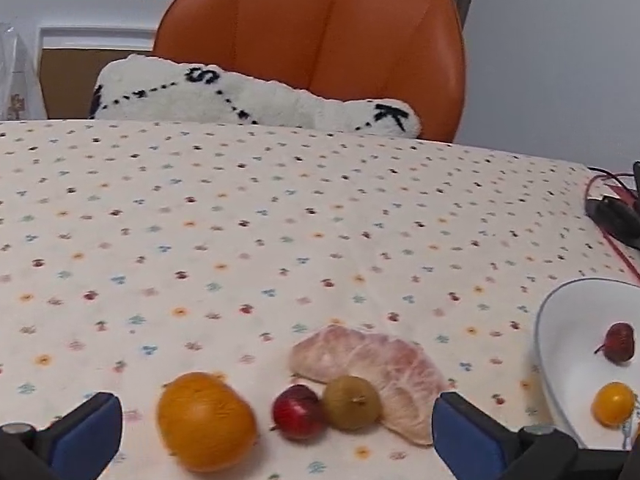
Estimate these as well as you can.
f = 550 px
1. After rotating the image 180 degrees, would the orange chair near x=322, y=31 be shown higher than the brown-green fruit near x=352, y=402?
no
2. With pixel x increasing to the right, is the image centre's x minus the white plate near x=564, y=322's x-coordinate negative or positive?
negative
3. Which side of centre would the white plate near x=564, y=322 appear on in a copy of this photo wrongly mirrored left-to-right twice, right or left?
right
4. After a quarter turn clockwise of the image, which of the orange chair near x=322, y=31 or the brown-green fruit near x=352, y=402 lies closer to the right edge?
the orange chair
